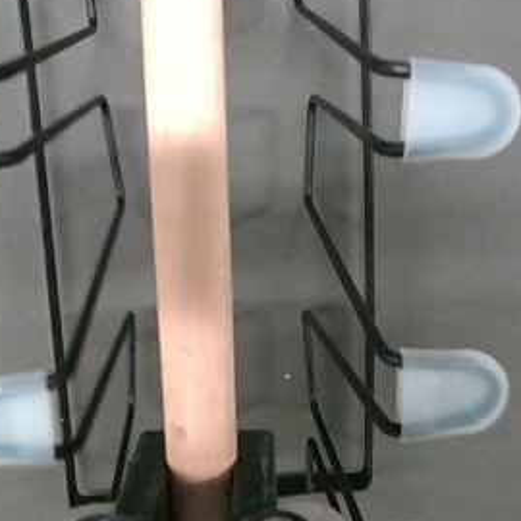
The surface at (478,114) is 156 mm above the table.
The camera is 308 mm above the table.
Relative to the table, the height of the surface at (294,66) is 0 mm.
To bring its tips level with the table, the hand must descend 159 mm.
